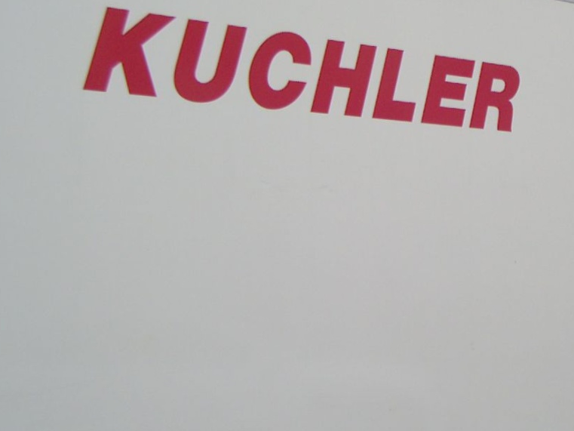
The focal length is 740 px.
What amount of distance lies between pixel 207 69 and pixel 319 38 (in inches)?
20.0

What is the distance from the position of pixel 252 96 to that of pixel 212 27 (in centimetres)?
30

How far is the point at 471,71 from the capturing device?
11.4ft

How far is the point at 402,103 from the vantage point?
3.32 meters

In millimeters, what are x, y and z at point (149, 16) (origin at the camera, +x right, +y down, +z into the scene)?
(-514, -730, 2987)

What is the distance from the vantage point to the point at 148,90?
2944 mm

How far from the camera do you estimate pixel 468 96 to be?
3431 millimetres

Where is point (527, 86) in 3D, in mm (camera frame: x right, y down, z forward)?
(1178, -611, 3558)

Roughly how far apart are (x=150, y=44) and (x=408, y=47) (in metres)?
1.13

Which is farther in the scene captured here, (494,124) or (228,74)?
(494,124)

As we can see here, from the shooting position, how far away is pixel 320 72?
319cm

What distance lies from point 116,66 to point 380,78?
1.11 m

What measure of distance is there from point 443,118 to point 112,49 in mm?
1444

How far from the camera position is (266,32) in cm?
313

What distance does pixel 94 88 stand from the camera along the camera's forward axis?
2.86 metres

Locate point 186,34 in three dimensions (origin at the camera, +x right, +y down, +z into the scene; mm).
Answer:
(-383, -680, 3038)

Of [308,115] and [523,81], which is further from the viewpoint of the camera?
[523,81]

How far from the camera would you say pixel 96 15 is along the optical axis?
2903 millimetres

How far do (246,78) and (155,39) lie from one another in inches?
14.6

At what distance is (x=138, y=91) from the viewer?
2.93 metres
